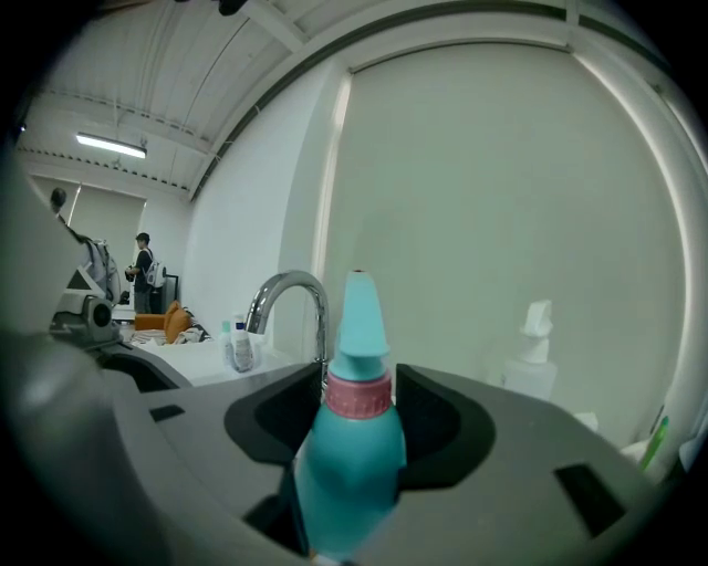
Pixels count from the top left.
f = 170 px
(1) Which sits further from the lens, the point at [419, 228] or the point at [477, 227]?
Solution: That would be the point at [419, 228].
(2) Give me the depth of the point at [272, 164].
Solution: Its depth is about 61.1cm.
(3) please estimate depth for the point at [308, 314]
Solution: Approximately 61.3cm.
(4) Give me the depth of the point at [290, 234].
Solution: 52.1cm, roughly.
(5) Using depth, how far is the point at [290, 234] from the point at [419, 228]?
Solution: I'd say 41.0cm.
(6) Camera distance of the point at [215, 255]?
Solution: Depth: 92.0cm.
(7) What is the true 3D distance from the point at [215, 255] to the point at [474, 222]?
Solution: About 137.3cm apart.
